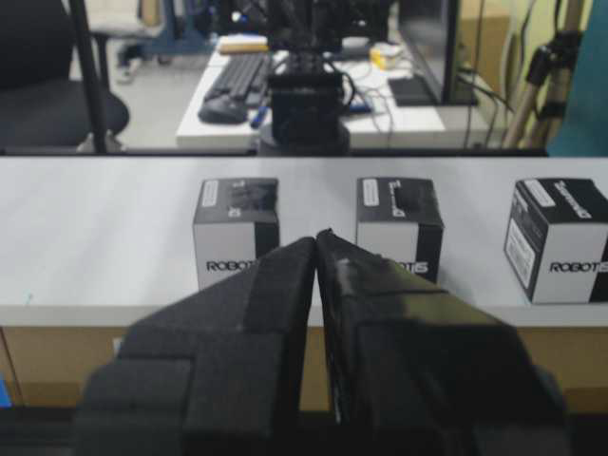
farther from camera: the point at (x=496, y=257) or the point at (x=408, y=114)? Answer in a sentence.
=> That's the point at (x=408, y=114).
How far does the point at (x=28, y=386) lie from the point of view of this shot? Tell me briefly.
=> Looks like 433 mm.
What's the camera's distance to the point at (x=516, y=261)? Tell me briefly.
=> Maybe 392 mm.
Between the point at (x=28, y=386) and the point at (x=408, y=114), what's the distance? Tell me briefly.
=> About 965 mm apart.
